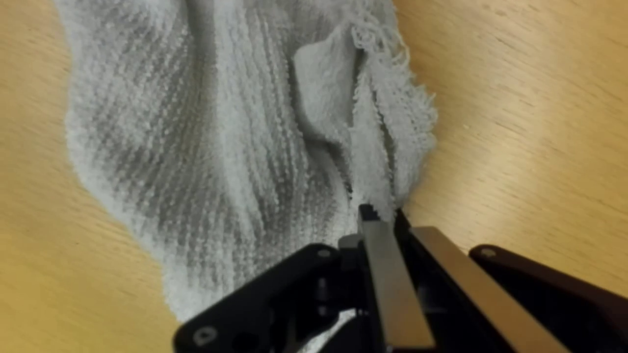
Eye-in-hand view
I'd like the distance from the camera to the surface at (410, 107).
Answer: 5.9 inches
Quick one: the surface at (407, 110) or the surface at (612, 116), which is farther out from the camera?
Answer: the surface at (612, 116)
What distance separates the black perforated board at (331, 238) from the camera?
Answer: I can't see the black perforated board here.
Tell me how far into the scene the ribbed towel at (225, 128) sits, measured from the camera.
Answer: 6.3 inches
